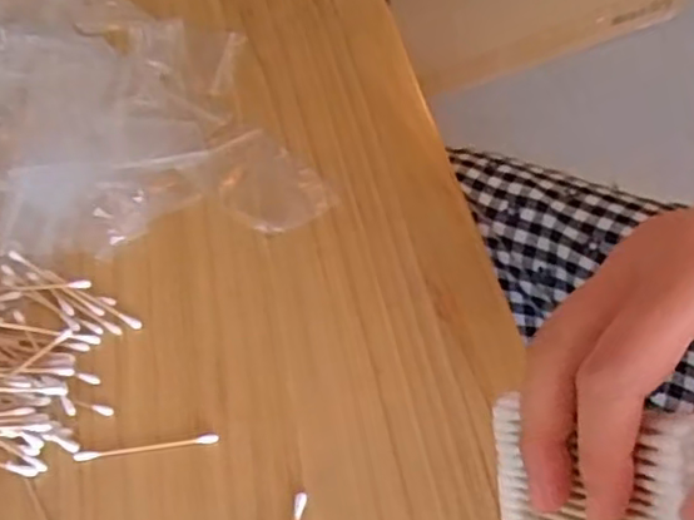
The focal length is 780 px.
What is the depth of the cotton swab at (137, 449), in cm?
39.1
